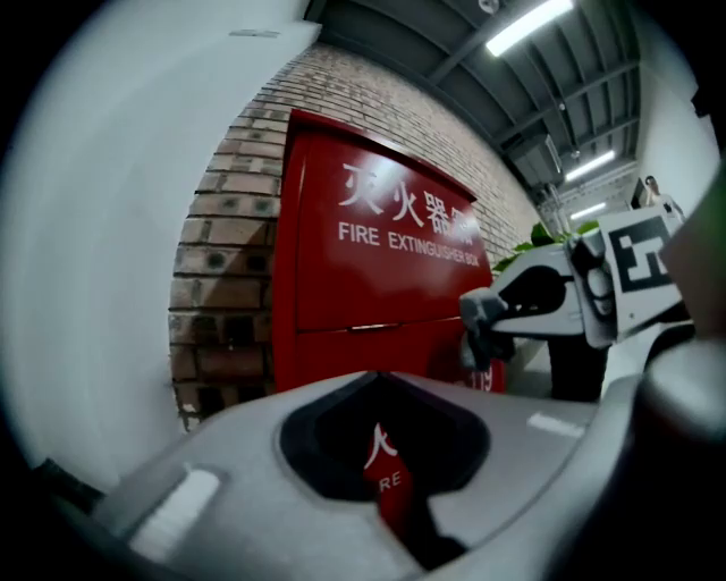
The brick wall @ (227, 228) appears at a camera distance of 26 cm.
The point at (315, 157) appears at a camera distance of 15 cm.
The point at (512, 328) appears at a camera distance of 13 cm.
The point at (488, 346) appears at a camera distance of 15 cm.
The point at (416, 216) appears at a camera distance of 20 cm.
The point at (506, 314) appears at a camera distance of 14 cm.
